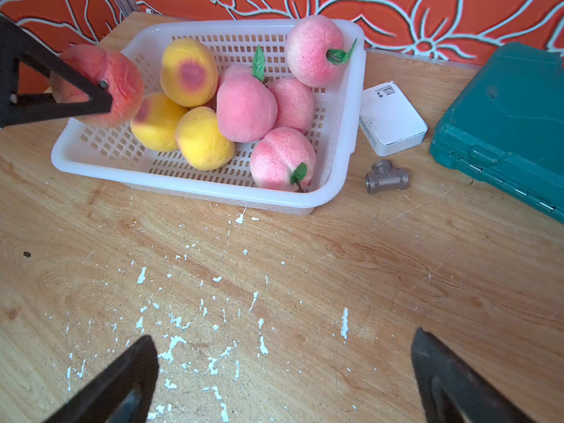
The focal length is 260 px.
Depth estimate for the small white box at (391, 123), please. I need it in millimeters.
~364 millimeters
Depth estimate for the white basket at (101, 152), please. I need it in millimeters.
~362 millimeters
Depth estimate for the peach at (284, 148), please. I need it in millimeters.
~301 millimeters
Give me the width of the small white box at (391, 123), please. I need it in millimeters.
~76 millimeters
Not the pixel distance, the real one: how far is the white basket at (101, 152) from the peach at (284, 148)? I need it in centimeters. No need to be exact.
~26 centimeters
